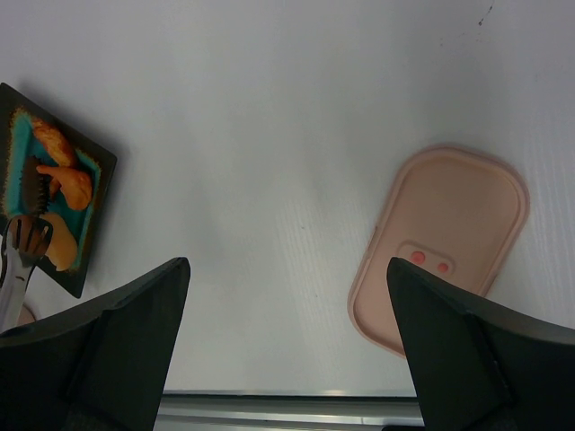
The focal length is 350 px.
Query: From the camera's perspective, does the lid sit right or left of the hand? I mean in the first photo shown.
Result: right
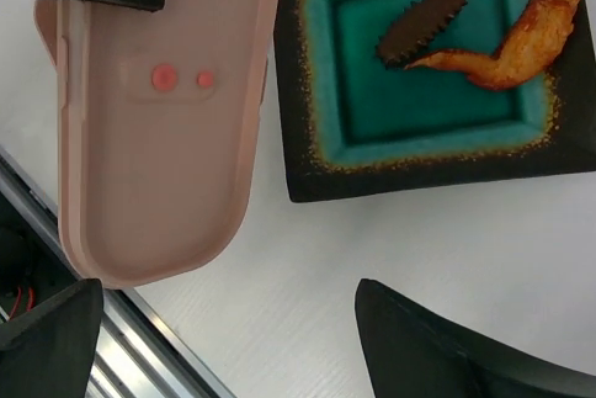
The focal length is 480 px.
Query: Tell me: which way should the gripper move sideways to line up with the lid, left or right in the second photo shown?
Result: left
